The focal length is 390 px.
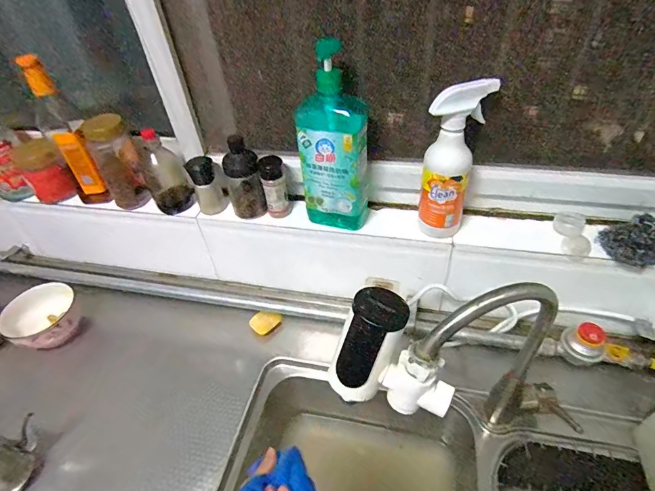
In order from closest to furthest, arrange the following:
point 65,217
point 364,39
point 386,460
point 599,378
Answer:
point 364,39
point 599,378
point 386,460
point 65,217

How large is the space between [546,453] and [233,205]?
68.7 cm

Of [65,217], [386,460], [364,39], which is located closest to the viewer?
[364,39]

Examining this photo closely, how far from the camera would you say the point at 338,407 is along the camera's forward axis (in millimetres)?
777

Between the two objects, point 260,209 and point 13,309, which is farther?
point 13,309

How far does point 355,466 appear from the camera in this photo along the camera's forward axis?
29.70 inches

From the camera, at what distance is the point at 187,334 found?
0.894m

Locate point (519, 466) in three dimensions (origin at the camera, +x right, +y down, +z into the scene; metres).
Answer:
(0.331, 0.383, 0.677)

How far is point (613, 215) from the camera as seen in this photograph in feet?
1.920

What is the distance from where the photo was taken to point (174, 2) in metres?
0.582

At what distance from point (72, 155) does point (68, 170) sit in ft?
0.203

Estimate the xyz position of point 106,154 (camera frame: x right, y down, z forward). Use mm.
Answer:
(-386, -160, 686)

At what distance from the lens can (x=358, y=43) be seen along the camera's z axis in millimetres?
570

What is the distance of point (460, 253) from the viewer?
24.33 inches

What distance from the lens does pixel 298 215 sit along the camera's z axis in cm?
69.1

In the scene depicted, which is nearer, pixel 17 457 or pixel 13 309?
pixel 17 457

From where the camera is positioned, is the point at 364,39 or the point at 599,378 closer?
the point at 364,39

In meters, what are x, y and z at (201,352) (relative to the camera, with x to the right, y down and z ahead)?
(-0.289, 0.244, 0.895)

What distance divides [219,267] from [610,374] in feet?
2.362

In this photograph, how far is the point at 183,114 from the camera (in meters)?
0.672

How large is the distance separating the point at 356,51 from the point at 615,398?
0.671 metres

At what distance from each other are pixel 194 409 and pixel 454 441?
0.566 meters

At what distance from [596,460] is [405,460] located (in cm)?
30.9
